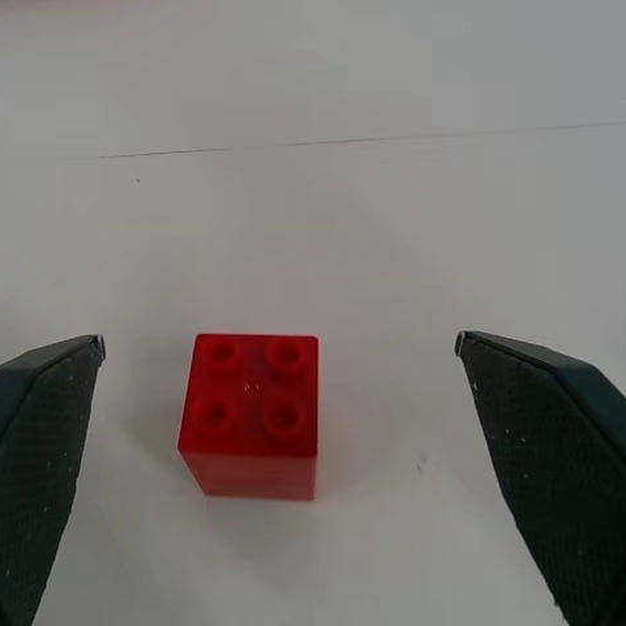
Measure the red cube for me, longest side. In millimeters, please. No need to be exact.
43 millimeters

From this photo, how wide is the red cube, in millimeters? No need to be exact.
30 millimeters

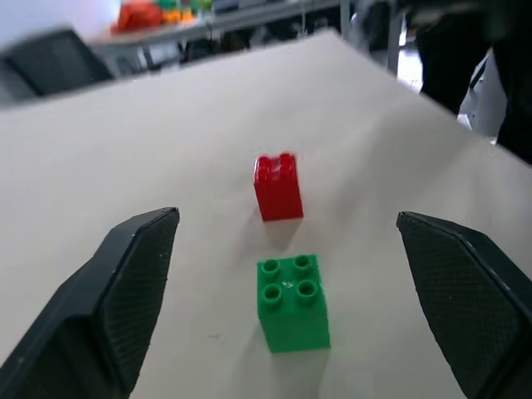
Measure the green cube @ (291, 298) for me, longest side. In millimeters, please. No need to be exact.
45 millimeters

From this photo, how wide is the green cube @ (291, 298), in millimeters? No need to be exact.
30 millimeters

